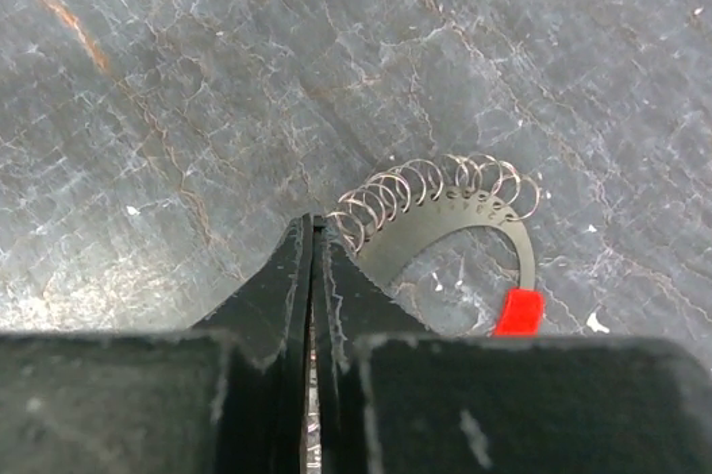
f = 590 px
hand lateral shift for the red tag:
Right by 9.6 cm
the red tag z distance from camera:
26.9 cm
